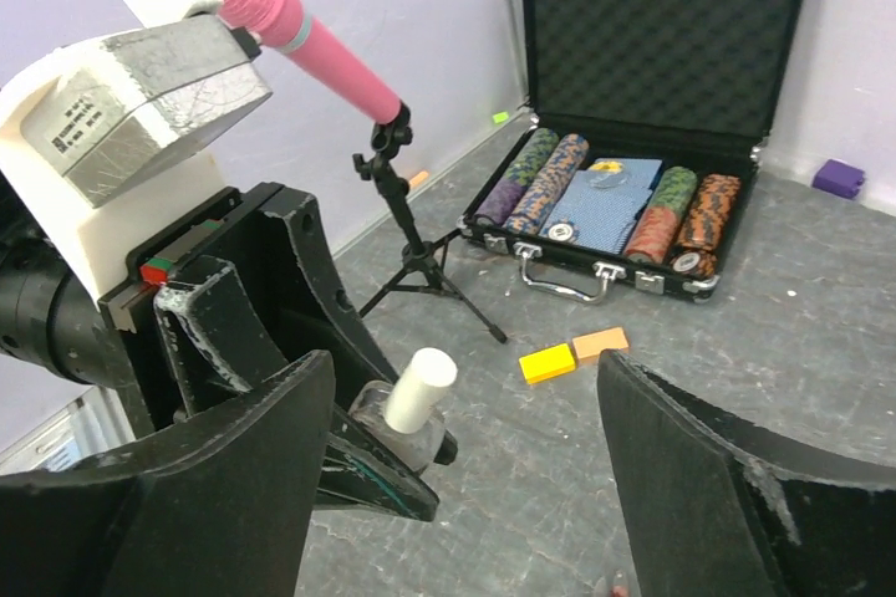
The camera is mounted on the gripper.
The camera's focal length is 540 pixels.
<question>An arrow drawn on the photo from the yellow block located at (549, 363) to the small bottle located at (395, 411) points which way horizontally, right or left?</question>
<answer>left</answer>
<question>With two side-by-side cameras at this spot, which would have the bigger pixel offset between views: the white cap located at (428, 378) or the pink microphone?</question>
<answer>the white cap</answer>
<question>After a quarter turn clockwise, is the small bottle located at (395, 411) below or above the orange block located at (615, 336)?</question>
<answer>above</answer>
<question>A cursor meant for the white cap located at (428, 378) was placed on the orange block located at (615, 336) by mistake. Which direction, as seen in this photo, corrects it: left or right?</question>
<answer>left</answer>
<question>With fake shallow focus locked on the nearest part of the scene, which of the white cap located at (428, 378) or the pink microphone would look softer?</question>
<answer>the pink microphone</answer>
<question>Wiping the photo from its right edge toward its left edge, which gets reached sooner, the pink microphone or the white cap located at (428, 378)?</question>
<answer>the white cap</answer>
